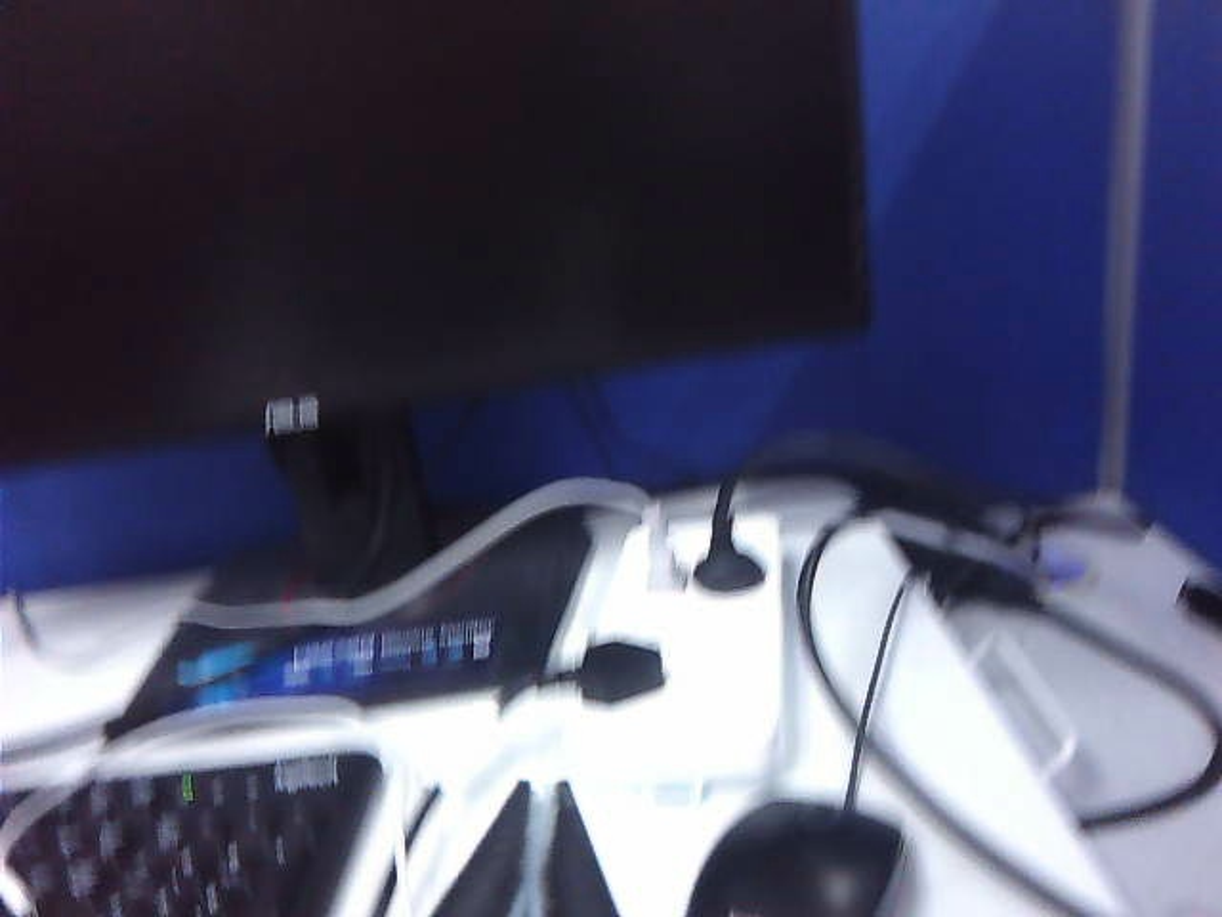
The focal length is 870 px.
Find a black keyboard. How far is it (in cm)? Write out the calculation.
Pixel: (235, 841)
Endpoints: (25, 834), (356, 834)
Apparent size = 356 - 25 = 331 px
Physical size ≈ 14.6 cm
Distance = focal length · physical size / apparent size = 870 · 14.6 / 331 = 38.4 cm
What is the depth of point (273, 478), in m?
0.63
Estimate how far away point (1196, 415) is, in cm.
53.7
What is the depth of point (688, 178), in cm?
41.6
